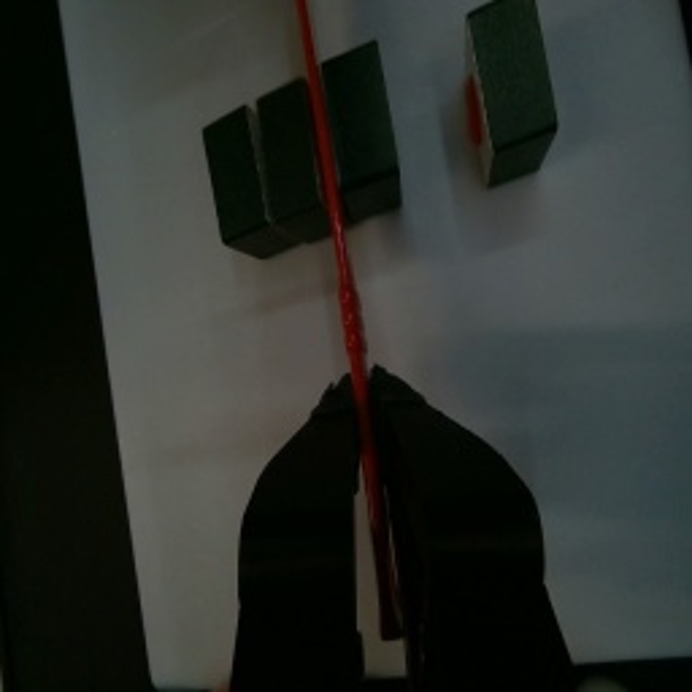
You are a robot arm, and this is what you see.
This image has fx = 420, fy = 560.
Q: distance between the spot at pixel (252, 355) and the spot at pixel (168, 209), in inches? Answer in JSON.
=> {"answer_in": 2.9}
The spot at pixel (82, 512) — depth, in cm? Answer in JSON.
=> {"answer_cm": 23.6}
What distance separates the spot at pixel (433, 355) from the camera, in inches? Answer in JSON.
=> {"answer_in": 7.2}
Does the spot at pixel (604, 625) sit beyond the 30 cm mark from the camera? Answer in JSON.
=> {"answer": false}
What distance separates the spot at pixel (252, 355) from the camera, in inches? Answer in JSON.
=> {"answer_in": 8.1}
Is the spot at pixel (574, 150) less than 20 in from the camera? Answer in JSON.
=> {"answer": true}
